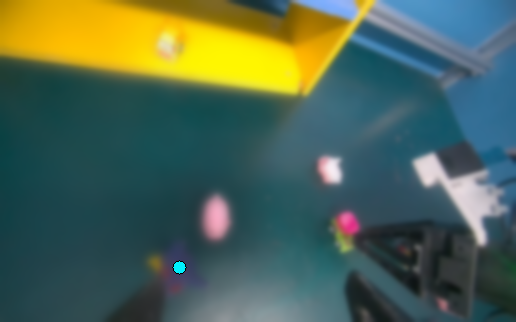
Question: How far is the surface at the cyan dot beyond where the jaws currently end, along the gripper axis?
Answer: Around 0.045 metres.

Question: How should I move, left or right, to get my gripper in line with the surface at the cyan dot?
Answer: Left.

